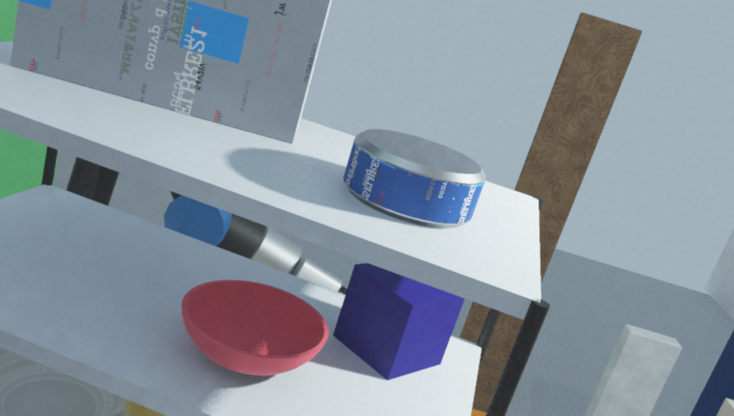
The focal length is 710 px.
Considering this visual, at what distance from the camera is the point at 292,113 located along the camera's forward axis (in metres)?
0.496

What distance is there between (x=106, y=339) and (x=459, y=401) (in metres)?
0.247

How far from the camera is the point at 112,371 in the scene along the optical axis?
1.410 ft

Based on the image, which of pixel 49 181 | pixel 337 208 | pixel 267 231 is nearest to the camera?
pixel 337 208

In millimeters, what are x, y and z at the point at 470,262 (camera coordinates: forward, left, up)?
(381, -56, -29)

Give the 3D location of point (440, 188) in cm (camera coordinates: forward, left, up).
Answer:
(40.5, -4.2, 1.1)

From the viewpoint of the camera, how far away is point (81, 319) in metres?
0.471

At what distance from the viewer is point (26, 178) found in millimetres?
2023

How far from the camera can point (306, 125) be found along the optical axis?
0.572m

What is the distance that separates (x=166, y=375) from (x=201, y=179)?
138 mm

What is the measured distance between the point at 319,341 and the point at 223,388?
0.239 ft

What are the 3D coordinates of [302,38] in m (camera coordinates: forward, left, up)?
(0.480, 0.044, 0.114)

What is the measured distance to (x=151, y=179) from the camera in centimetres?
38.7

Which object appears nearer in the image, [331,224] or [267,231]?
[331,224]

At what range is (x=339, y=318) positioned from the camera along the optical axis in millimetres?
542

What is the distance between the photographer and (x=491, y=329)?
0.595m

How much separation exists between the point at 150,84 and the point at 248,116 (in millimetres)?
70

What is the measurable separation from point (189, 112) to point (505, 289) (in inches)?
10.24

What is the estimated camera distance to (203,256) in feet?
2.010

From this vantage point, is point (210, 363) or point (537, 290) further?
point (210, 363)

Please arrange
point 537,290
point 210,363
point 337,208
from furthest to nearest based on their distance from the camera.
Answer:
1. point 210,363
2. point 337,208
3. point 537,290

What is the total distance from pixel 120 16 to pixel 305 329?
0.249 m
